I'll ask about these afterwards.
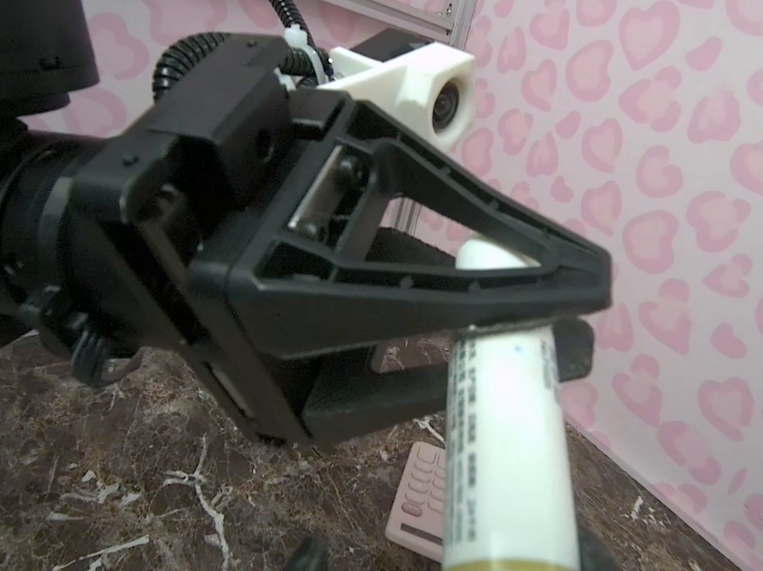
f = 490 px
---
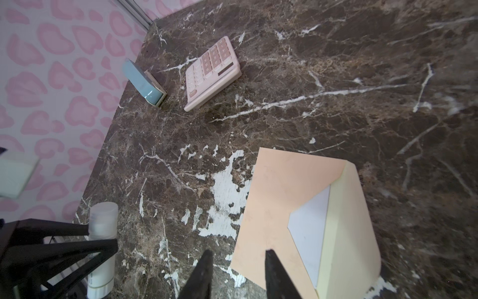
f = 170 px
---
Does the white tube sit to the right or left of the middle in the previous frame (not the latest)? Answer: Right.
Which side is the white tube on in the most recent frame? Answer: Left.
